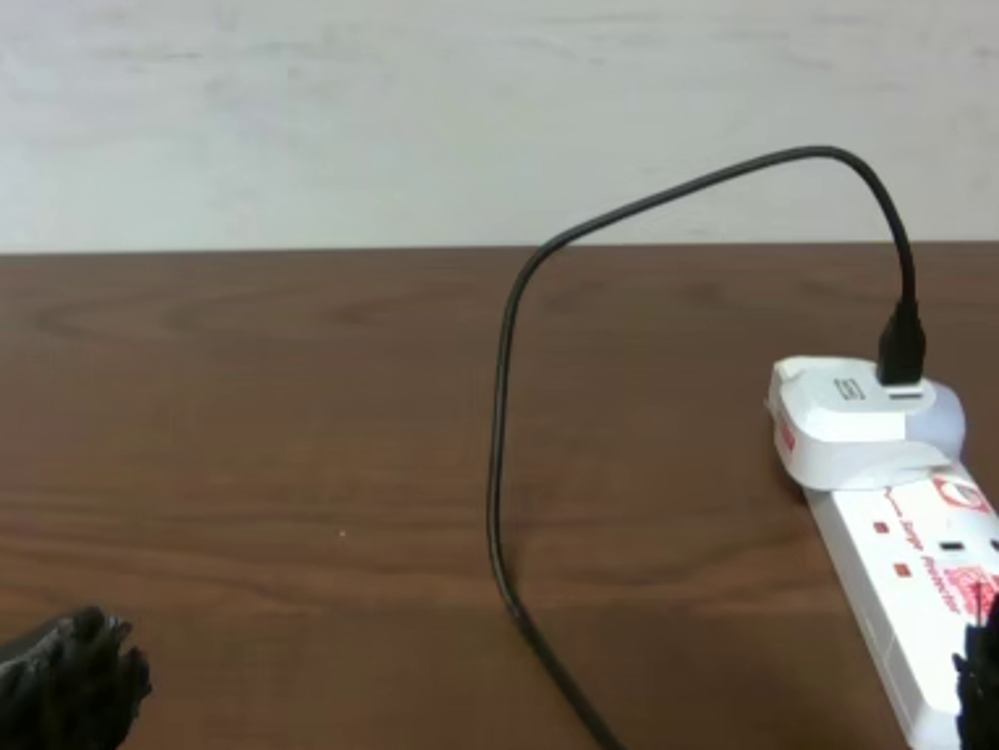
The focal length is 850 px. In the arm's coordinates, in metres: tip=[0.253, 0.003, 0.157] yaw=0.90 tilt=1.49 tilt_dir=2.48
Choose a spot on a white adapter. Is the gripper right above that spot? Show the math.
White adapter: at (848, 416)
Spot straight below the gripper: below the image
Offset right in the image ≈ 0.117 m
Offset up in the image ≈ 0.215 m
Image right, in the arm's axes = (cos(yaw), sin(yaw)) = (cos(0.90), sin(0.90)) = (0.622, 0.783)
Image up, in the arm's axes = (-sin(yaw), cos(yaw)) = (-0.783, 0.622)
Move = offset right × image right + offset up × image up = 0.117 × (0.622, 0.783) + 0.215 × (-0.783, 0.622) = (-0.096, 0.225) m
Goal = tip + move = (0.253, 0.003) + (-0.096, 0.225) = (0.157, 0.228) m
Length of the move = √((-0.096)² + 0.225²) = 0.245 m
Lined up (within 0.02 m)? 0.245 ≥ 0.02, so no
